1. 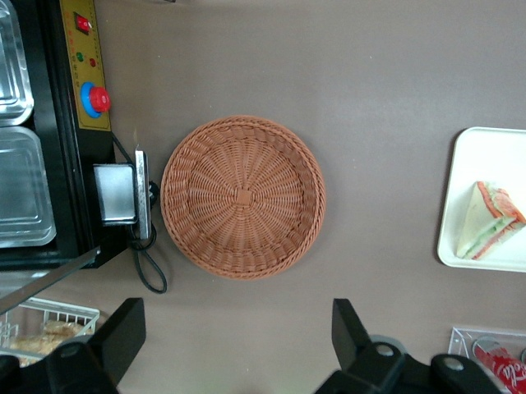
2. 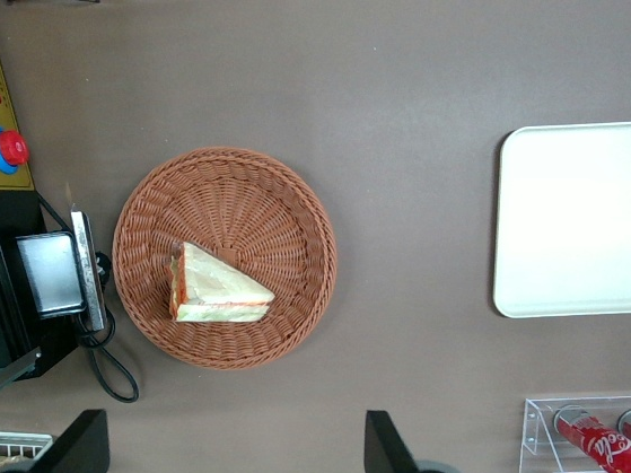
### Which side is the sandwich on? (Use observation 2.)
Left

